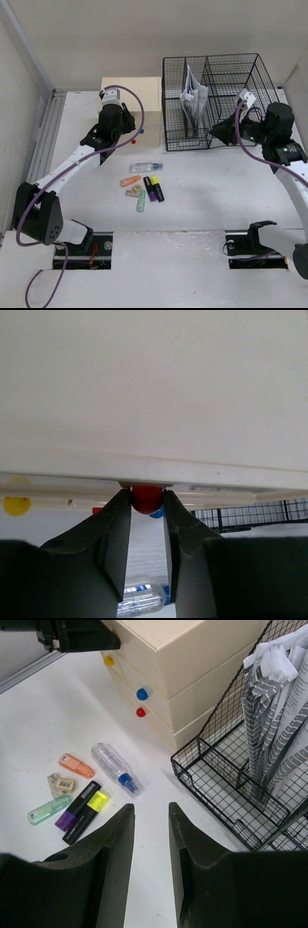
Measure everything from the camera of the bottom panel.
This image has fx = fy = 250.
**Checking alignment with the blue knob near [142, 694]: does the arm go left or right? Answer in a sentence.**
Relative to the end effector, the blue knob near [142, 694] falls on the left.

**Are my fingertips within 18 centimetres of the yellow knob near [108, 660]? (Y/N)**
N.

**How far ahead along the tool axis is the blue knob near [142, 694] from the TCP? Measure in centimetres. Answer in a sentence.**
Ignoring sideways offset, the blue knob near [142, 694] is ahead of the fingertips along the approach axis by 27.7 centimetres.

